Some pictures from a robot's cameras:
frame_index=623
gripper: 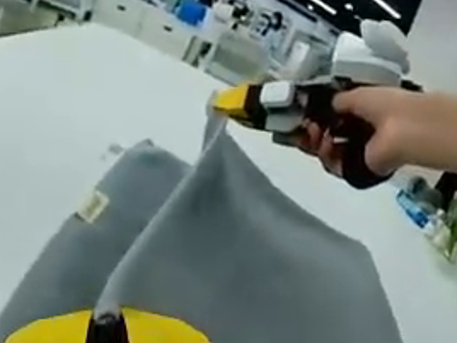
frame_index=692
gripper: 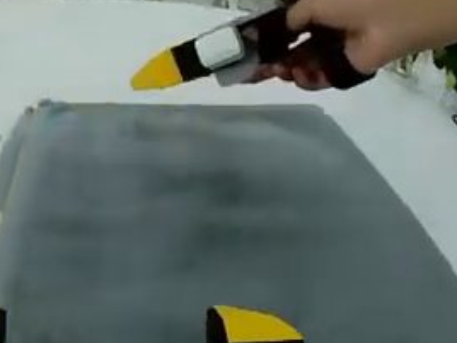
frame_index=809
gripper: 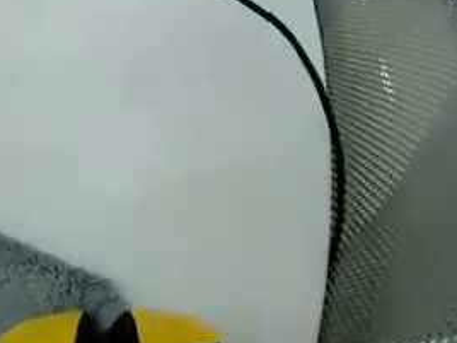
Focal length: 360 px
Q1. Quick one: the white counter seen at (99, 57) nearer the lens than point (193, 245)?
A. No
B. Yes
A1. A. No

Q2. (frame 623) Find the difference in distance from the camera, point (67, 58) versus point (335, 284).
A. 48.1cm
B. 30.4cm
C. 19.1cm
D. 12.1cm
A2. C. 19.1cm

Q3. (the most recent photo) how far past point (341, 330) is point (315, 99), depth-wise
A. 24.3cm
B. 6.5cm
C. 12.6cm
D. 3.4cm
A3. B. 6.5cm

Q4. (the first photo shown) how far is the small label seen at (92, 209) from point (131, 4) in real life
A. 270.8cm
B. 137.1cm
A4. A. 270.8cm

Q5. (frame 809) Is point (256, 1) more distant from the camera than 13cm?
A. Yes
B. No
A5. A. Yes

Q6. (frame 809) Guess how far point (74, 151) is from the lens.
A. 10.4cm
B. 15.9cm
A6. B. 15.9cm

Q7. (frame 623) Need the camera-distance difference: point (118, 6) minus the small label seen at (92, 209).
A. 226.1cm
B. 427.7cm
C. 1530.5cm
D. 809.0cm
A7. A. 226.1cm

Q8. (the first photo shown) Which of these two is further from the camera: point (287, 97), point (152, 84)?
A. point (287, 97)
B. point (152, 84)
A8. B. point (152, 84)

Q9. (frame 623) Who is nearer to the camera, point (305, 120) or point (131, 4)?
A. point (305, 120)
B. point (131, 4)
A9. A. point (305, 120)

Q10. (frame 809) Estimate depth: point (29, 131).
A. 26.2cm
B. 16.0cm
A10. B. 16.0cm

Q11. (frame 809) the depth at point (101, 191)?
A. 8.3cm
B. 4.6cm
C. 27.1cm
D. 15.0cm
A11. D. 15.0cm

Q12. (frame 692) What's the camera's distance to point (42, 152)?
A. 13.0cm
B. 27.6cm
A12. B. 27.6cm

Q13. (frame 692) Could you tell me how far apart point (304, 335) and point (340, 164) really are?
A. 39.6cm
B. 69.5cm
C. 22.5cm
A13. C. 22.5cm

